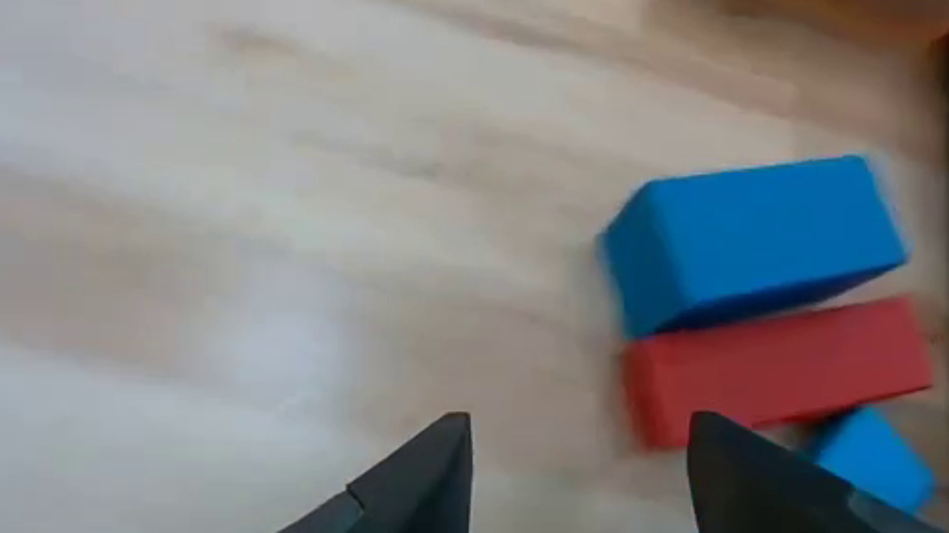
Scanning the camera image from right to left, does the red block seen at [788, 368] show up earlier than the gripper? yes
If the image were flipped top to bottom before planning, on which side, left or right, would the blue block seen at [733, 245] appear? right
